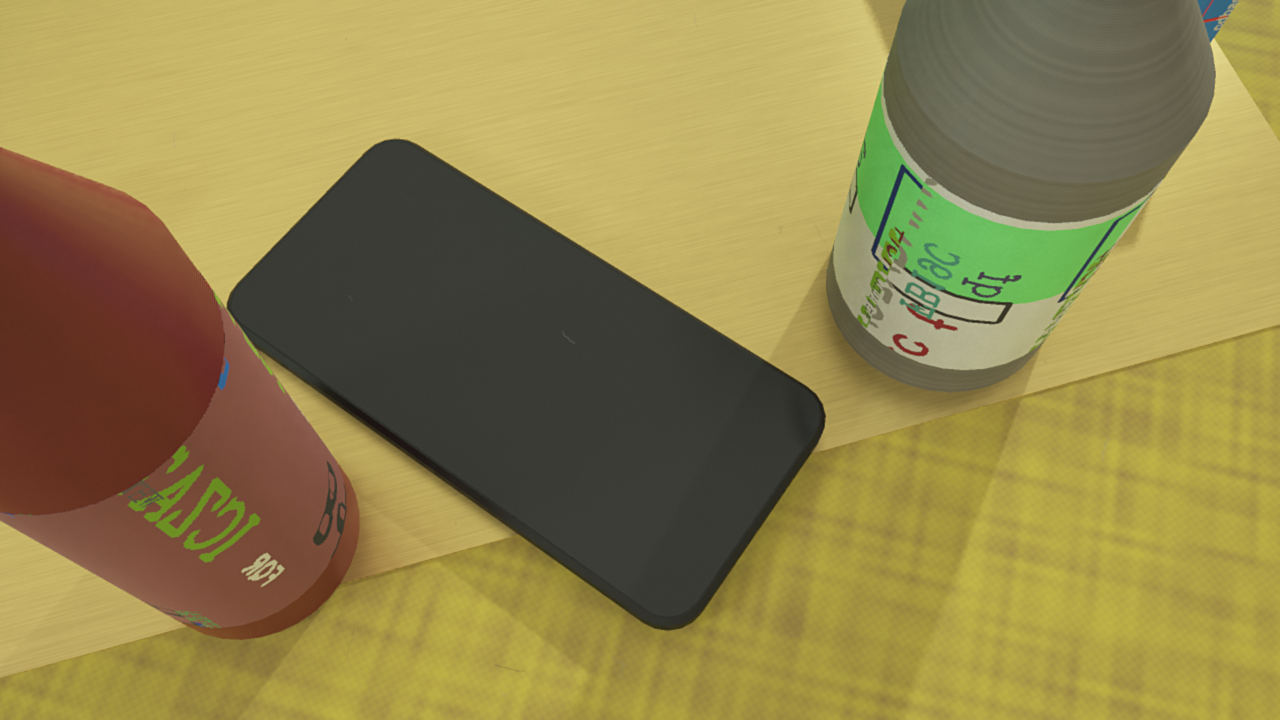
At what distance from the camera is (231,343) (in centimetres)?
20.5

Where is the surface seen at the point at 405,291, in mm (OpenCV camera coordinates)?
(-65, -19, 316)

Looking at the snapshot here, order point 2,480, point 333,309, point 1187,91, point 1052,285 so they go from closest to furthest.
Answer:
point 2,480 → point 1187,91 → point 1052,285 → point 333,309

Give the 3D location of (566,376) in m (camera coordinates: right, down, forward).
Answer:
(-0.020, 0.004, 0.304)

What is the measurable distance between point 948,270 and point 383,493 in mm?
154

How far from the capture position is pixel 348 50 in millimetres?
362

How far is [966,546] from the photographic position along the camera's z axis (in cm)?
29.3

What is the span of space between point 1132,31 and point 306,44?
0.26 metres

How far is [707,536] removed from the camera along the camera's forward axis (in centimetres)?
28.6

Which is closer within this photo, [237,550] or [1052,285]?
[237,550]

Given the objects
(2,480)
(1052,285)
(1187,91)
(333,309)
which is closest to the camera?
(2,480)

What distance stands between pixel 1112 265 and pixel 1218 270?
3.0cm

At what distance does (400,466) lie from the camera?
30.3cm

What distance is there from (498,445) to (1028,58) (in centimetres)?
15.9

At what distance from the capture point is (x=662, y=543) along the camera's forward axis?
0.28 metres

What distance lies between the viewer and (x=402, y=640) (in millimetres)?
284

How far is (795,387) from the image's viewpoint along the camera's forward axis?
303 mm

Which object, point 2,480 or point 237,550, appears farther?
point 237,550

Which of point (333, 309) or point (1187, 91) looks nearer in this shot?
point (1187, 91)

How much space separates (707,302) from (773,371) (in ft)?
0.10

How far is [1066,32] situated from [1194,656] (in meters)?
0.16

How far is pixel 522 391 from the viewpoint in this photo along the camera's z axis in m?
0.30

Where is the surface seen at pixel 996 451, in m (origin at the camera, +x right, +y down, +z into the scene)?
(0.095, 0.024, 0.304)
